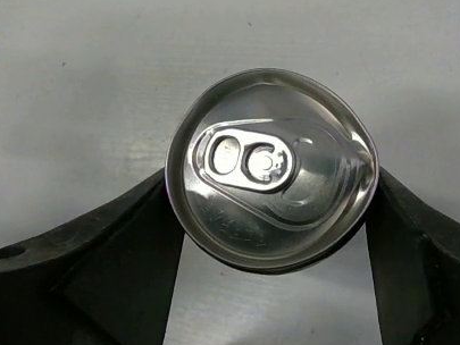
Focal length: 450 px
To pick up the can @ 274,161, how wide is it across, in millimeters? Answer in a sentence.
My estimate is 54 millimetres.
